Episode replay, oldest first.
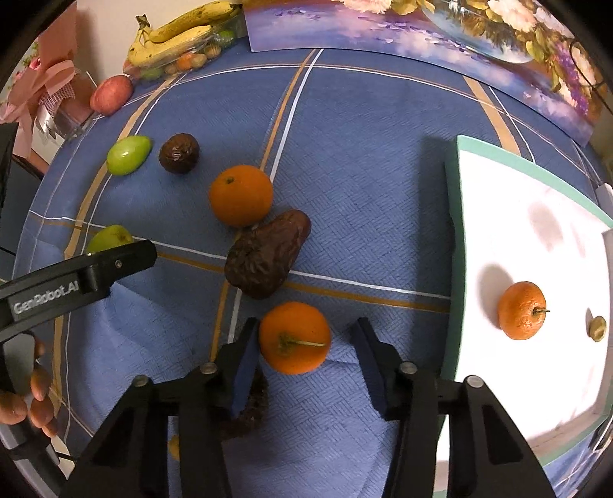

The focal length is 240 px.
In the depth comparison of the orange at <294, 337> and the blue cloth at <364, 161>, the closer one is the orange.
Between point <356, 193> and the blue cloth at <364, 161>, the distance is 2.8 centimeters.
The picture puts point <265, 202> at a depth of 13.0 centimeters.
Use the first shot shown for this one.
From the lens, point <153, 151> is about 18.0 centimeters away.
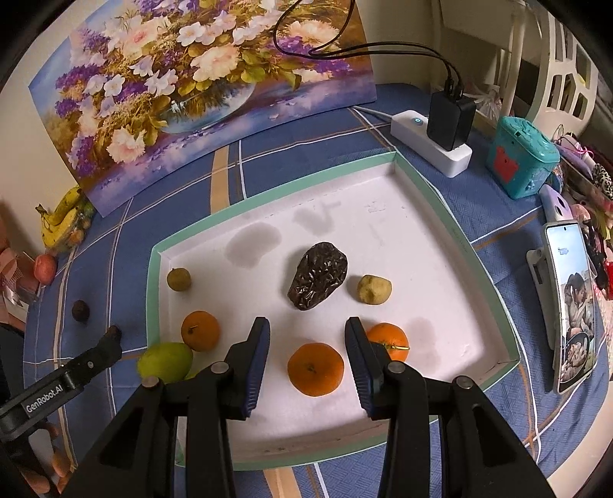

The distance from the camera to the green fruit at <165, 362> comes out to 14.9 centimeters.
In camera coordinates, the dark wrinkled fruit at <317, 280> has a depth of 17.6 centimeters.
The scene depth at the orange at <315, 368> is 14.0 centimeters.
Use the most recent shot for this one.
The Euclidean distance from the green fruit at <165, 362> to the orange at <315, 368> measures 11.7 centimeters.
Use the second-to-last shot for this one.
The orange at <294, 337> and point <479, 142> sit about 17.0 centimeters from each other.
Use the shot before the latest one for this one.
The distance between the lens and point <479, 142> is 11.2 centimeters.
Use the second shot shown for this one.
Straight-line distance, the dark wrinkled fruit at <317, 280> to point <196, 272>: 13.7 centimeters.
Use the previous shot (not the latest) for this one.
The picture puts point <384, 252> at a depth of 13.1 centimeters.
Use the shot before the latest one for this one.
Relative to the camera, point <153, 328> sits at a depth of 13.3 centimeters.
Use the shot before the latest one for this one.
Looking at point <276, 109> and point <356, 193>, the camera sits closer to point <356, 193>.
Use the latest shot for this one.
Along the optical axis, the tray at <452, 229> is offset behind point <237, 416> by 11.2 centimeters.
